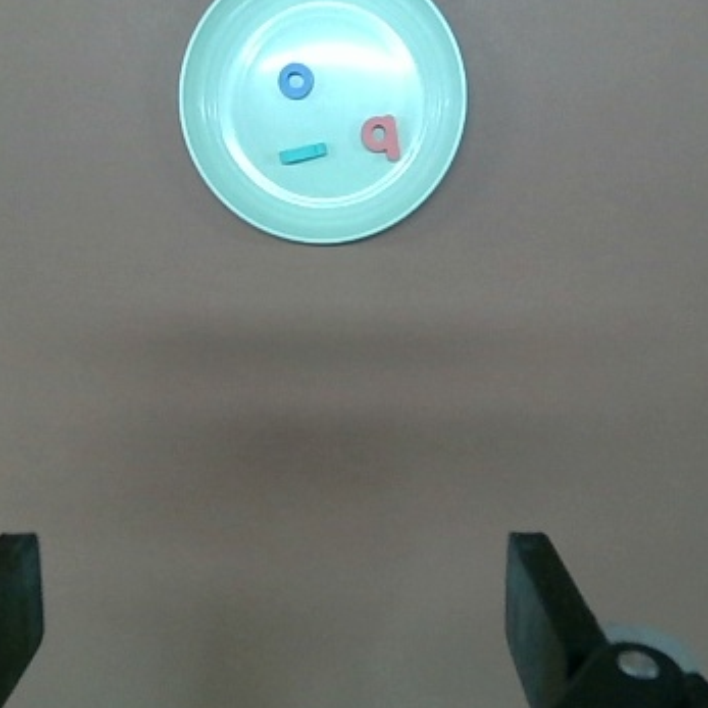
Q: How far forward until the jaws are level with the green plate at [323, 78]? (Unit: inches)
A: 16.1
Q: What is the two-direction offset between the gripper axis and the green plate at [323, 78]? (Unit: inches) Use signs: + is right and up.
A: (0.3, 5.9)
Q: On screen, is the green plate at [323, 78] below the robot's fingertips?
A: no
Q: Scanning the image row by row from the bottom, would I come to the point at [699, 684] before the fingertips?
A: yes
